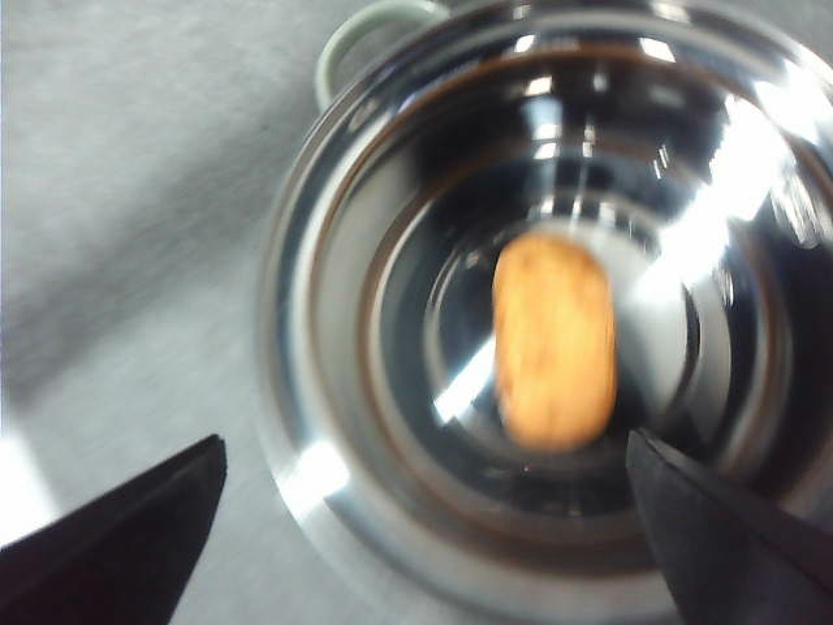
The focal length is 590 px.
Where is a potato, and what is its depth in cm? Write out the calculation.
Location: (556, 339)
Edge pixels: (552, 234), (557, 450)
Span in the image = sqrt((557 - 552)**2 + (450 - 234)**2) = 216 px
Physical span ~ 9.4 cm
Distance from the camera = focal length * physical span / span in the image = 590 * 9.4 / 216 = 25.7 cm
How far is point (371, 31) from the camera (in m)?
0.26
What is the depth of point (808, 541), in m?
0.08
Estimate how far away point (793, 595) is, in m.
0.08
